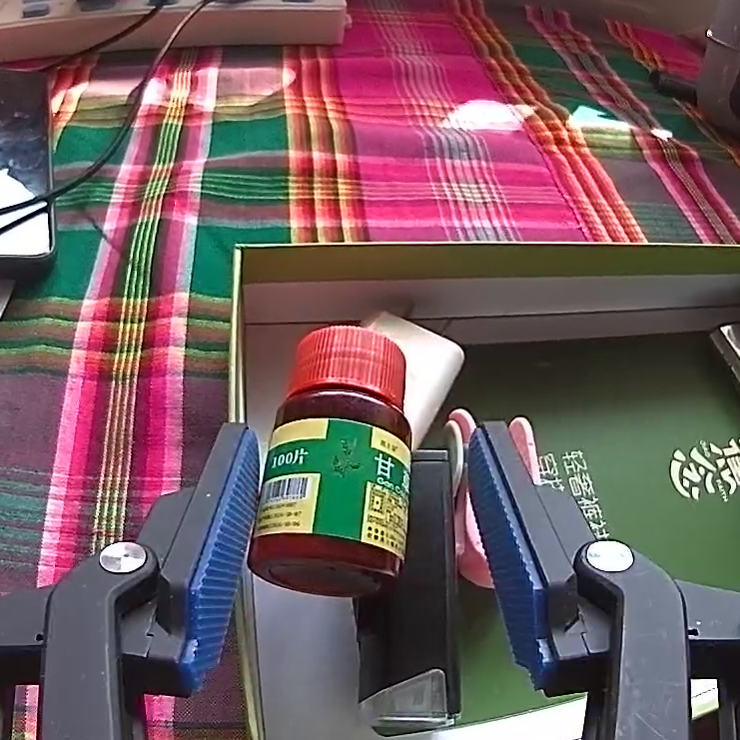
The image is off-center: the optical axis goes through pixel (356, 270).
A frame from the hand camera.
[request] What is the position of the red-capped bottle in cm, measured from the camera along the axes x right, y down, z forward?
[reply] (-0.4, 3.6, 11.6)
